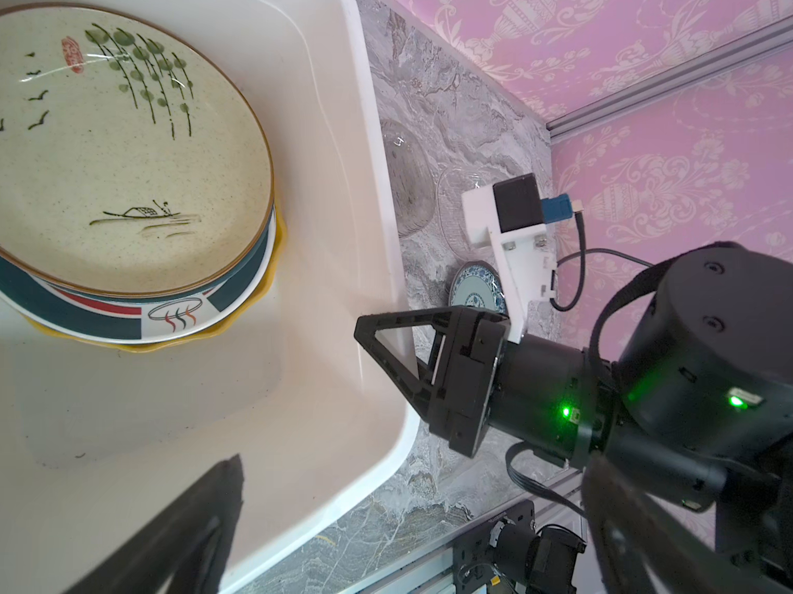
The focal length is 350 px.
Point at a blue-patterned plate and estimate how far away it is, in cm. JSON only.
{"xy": [476, 289], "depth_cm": 58.0}
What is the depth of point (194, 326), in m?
0.26
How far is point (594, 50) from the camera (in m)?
0.65
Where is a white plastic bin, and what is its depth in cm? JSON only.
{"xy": [66, 434], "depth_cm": 25.2}
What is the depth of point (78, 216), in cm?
22.4
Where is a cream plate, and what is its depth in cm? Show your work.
Position in the image: (98, 152)
Opposite edges: (45, 279), (145, 23)
Size in pixels = √((145 - 45)² + (279 - 23)²) = 275 px
Physical size ≈ 16.9 cm
Depth = focal length × physical size / size in pixels = 350 × 16.9 / 275 = 21.5 cm
